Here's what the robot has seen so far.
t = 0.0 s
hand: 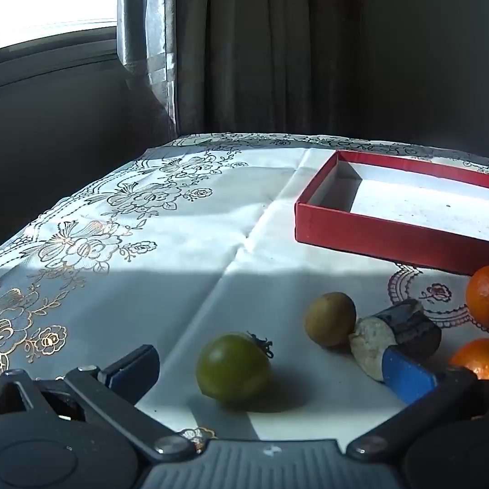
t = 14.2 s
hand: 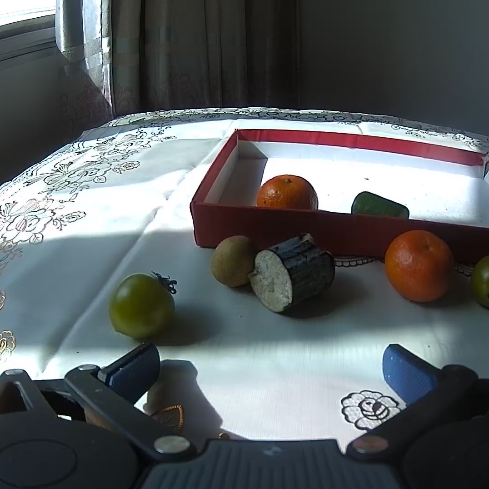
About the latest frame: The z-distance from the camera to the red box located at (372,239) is 21.2 cm.
